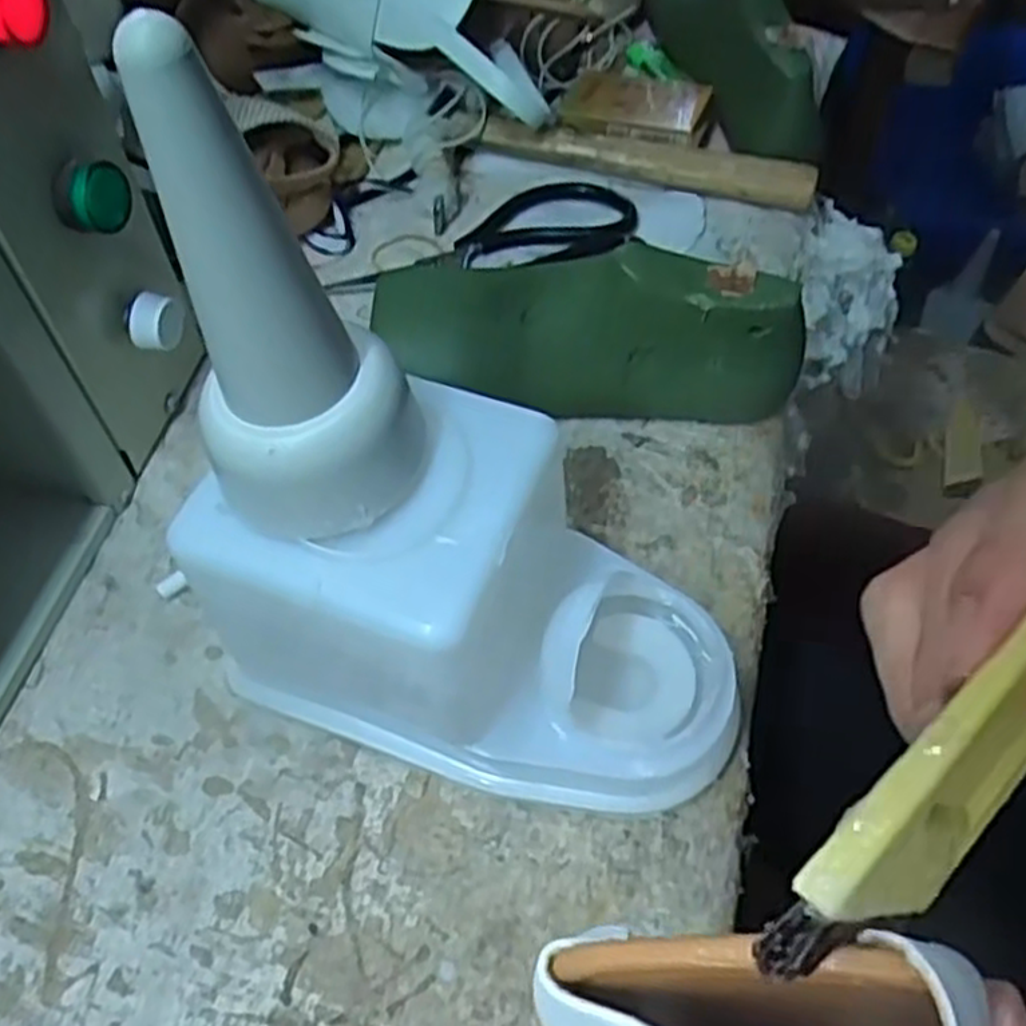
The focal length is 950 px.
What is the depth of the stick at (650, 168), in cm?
58.7
